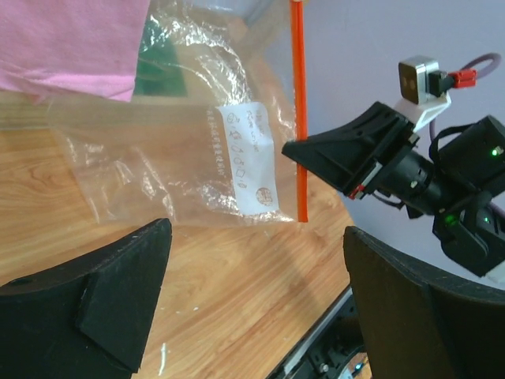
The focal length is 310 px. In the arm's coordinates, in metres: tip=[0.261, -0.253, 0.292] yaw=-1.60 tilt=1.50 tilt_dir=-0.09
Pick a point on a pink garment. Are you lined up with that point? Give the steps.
Pink garment: at (61, 45)
Where the gripper would land if lowered vertically: (99, 321)
Offset right in the picture ≈ -0.114 m
Offset up in the picture ≈ 0.106 m
Picture right, in the arm's axes = (cos(yaw), sin(yaw)) = (cos(-1.60), sin(-1.60)) = (-0.029, -1.000)
Picture up, in the arm's axes = (-sin(yaw), cos(yaw)) = (1.000, -0.029)
Move = offset right × picture right + offset up × picture up = -0.114 × (-0.029, -1.000) + 0.106 × (1.000, -0.029) = (0.109, 0.111) m
New position = tip + move = (0.261, -0.253) + (0.109, 0.111) = (0.370, -0.142) m
Distance to move = √(0.109² + 0.111²) = 0.156 m
Lined up (within 0.02 m)? 0.156 ≥ 0.02, so no
